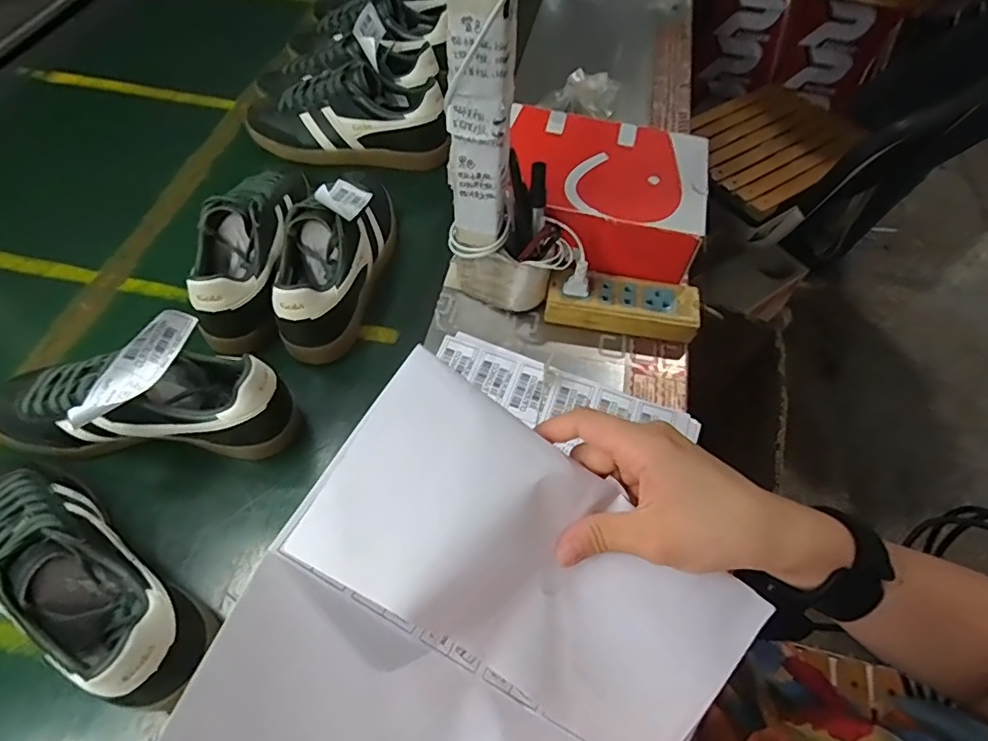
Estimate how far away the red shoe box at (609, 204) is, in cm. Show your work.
Edge pixels: (510, 144), (708, 144)
True size ≈ 21.7 cm
Size in pixels = 708 − 510 = 198 px
Focal length ≈ 540 px
Distance = focal length × true size ÷ size in pixels = 540 × 21.7 ÷ 198 = 59.2 cm
